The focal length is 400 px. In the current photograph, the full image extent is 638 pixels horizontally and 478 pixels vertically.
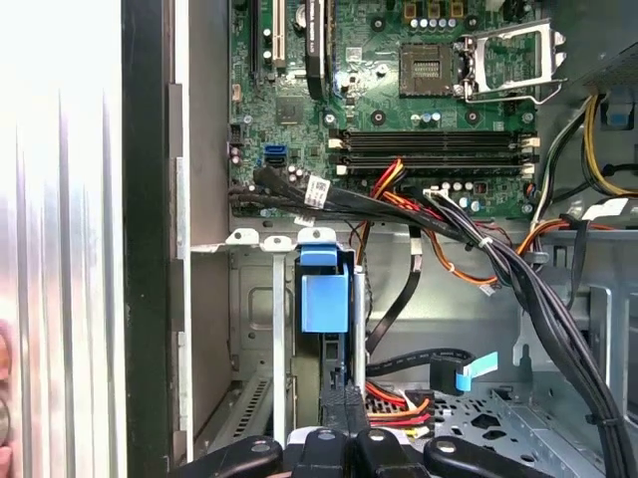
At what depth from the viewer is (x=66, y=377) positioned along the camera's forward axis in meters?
0.352

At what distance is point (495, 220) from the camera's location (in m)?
0.320

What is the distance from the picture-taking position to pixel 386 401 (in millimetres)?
209

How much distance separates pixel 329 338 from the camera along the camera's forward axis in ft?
0.610

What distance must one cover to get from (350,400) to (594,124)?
0.316 meters

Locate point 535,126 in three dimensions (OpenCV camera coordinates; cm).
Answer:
(17.9, -9.5, 32.0)

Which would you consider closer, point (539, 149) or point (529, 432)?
point (529, 432)

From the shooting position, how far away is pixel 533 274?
245mm

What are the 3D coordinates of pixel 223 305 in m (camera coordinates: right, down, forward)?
(-0.075, 0.050, 0.317)

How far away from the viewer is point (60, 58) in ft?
1.118

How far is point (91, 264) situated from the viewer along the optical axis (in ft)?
1.136

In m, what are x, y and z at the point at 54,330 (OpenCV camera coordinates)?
(-0.235, 0.078, 0.350)

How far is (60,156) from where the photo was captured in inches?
13.54

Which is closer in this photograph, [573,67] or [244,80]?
[573,67]

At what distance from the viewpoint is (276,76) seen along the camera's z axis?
0.318 metres

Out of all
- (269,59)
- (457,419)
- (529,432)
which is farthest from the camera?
(269,59)

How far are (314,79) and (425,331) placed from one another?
0.719 ft

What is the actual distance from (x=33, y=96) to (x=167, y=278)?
0.958ft

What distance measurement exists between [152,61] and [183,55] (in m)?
0.014

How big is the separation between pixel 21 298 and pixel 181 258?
0.902 ft

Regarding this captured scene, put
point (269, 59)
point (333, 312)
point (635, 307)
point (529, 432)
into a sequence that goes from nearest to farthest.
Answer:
point (333, 312) < point (635, 307) < point (529, 432) < point (269, 59)

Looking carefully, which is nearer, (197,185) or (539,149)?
(197,185)
